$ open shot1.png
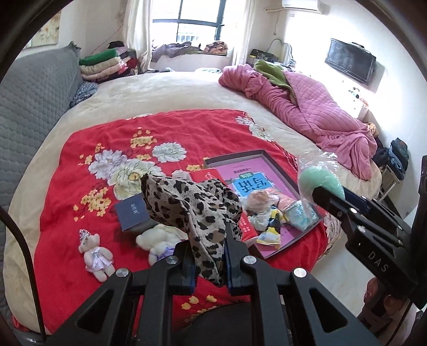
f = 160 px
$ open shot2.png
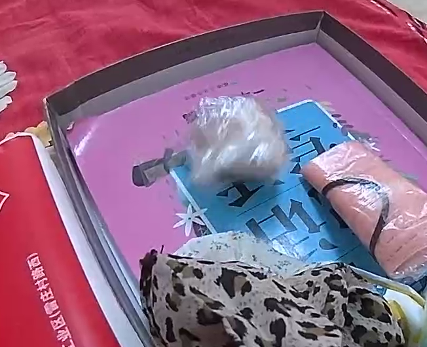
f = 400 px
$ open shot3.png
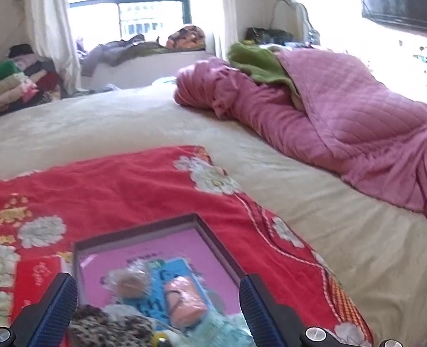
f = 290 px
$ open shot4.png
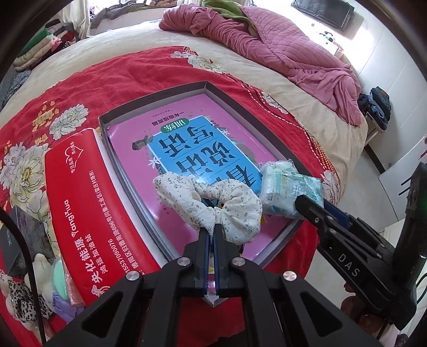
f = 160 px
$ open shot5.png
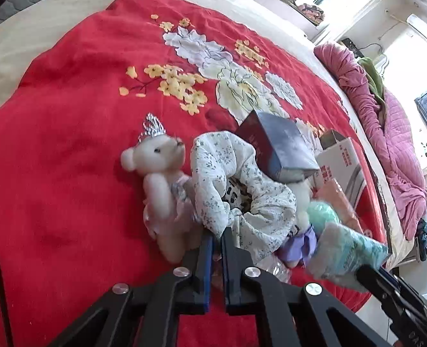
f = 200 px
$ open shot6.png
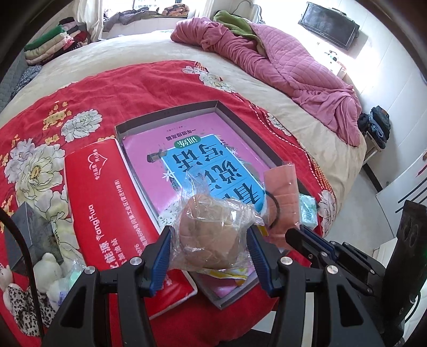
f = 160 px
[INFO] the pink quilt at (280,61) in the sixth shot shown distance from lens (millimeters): 563
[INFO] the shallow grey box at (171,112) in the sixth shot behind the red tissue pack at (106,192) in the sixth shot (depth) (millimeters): 162
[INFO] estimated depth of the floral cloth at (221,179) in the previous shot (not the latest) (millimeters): 125
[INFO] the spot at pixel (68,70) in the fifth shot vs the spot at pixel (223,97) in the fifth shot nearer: spot at pixel (68,70) in the fifth shot
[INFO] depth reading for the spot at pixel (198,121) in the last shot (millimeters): 314
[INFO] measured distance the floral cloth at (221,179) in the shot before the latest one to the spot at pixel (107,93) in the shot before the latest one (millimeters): 159
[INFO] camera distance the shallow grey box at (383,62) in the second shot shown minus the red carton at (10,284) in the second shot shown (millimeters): 158
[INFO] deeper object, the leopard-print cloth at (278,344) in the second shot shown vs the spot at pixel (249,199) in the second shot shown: spot at pixel (249,199) in the second shot shown
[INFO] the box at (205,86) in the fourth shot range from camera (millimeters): 296
